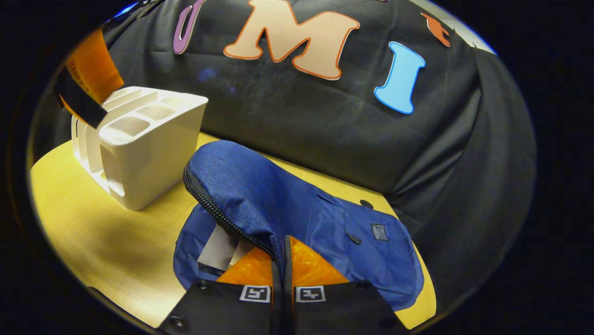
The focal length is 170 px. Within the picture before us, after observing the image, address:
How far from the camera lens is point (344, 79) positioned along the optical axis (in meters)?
0.451

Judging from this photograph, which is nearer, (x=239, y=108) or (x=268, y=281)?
(x=268, y=281)

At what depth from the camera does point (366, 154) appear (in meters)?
0.571

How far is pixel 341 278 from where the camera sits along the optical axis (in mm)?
76

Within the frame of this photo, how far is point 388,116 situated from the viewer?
19.51 inches

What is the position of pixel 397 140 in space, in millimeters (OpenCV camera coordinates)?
(363, -109, 532)

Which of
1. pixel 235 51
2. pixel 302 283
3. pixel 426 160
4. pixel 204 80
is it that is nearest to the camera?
pixel 302 283

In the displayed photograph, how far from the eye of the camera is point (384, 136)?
0.531 m

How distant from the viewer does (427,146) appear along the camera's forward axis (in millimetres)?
528

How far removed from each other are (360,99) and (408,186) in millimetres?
448

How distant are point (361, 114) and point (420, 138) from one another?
10.81 inches

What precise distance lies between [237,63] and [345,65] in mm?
346

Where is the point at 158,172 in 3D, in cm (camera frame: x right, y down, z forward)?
(-23.1, 1.0, 21.5)

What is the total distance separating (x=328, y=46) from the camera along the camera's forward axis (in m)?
0.394

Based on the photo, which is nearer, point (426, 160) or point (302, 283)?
point (302, 283)

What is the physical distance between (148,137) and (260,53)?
1.482 feet

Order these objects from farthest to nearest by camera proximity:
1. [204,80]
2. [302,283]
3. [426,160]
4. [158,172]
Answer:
[426,160] > [204,80] > [158,172] > [302,283]

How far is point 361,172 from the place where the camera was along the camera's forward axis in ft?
2.000

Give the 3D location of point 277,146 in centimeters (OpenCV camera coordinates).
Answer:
(-6.8, -8.4, 58.9)

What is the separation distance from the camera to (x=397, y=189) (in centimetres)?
63.2

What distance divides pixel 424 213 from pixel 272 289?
33.72 inches

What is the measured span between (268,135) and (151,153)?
0.421m

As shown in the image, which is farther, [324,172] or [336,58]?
[324,172]
